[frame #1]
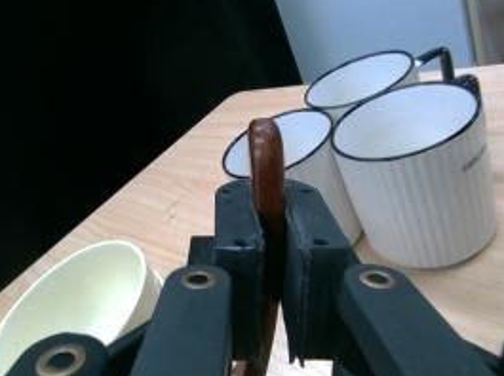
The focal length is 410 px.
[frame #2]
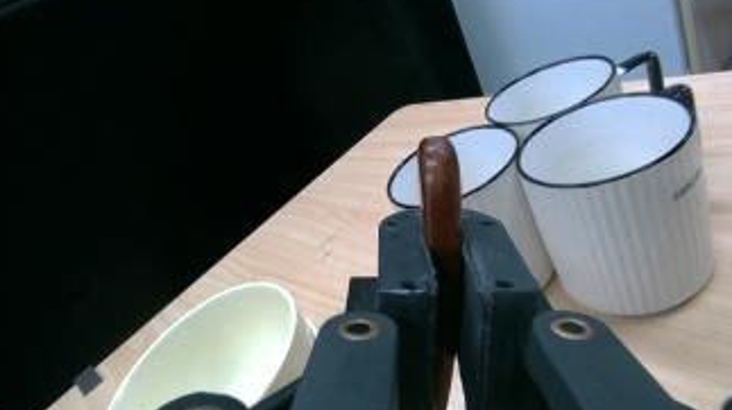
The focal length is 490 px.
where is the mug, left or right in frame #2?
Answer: Right
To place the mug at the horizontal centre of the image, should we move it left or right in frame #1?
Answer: Left
